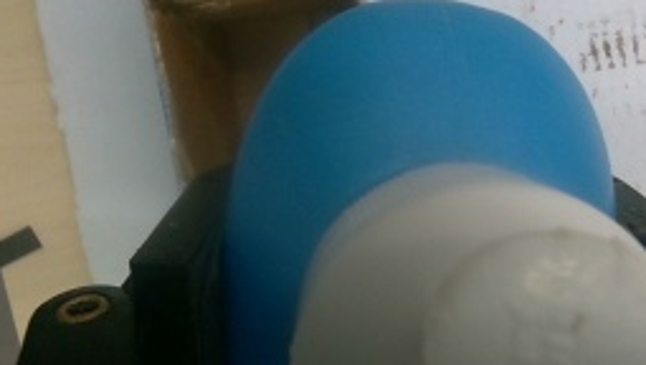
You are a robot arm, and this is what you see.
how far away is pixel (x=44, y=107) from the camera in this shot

453mm

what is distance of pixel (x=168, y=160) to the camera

450mm

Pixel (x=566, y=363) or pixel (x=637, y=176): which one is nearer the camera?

Pixel (x=566, y=363)

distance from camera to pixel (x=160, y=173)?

452mm

